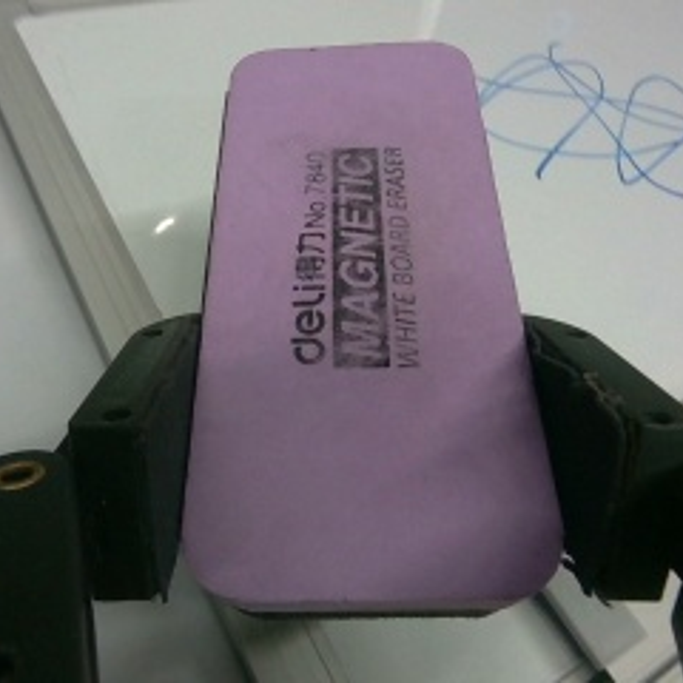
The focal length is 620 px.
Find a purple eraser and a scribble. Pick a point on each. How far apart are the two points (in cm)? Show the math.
Purple eraser: at (371, 505), depth ≈ 7.9 cm
Scribble: at (627, 132), depth ≈ 25.5 cm
Gap across the image ≈ 16.8 cm
Depth gap = 25.5 - 7.9 = 17.6 cm
Total distance = √(gap across the image² + depth gap²) = √(16.8² + 17.6²) = 24.3 cm
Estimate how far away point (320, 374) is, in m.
0.086
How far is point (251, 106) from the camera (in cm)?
11.2
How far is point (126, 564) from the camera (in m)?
0.071
